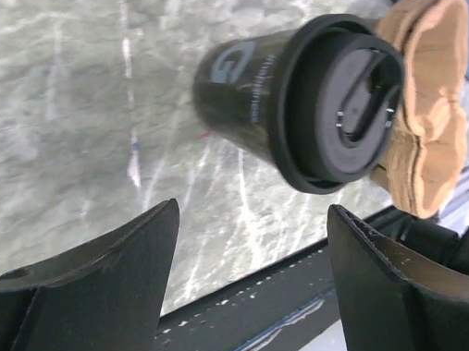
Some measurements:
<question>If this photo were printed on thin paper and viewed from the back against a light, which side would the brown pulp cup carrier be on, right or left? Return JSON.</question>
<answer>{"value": "left"}</answer>
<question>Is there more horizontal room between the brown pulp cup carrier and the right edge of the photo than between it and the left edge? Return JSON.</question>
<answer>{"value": "no"}</answer>
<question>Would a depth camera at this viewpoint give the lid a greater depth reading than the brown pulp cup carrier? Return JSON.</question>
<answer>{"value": "no"}</answer>
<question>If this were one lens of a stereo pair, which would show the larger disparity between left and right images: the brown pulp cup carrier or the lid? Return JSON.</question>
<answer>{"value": "the lid"}</answer>
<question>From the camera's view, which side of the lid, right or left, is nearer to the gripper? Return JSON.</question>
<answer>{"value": "left"}</answer>
